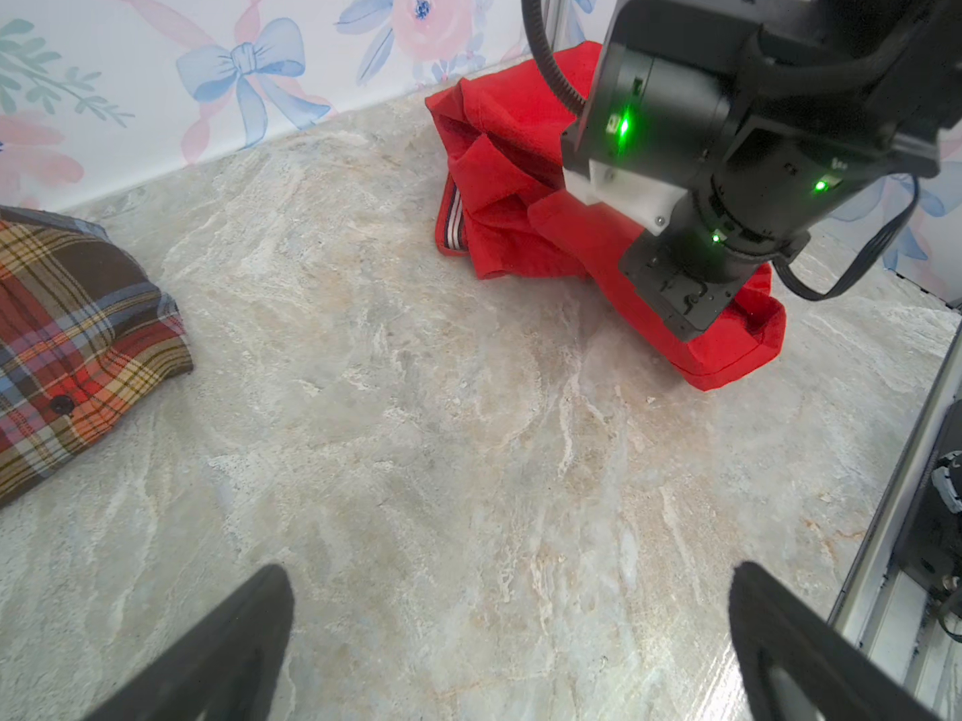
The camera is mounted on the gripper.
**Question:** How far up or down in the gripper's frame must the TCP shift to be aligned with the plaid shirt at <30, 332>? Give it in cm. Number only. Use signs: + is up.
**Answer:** -4.7

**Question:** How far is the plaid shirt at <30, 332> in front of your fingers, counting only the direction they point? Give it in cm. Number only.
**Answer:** 20.2

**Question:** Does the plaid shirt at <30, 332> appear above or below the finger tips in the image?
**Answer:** above

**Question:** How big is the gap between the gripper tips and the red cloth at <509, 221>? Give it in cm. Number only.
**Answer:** 37.6

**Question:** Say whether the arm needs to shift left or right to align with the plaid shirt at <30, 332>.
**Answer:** left

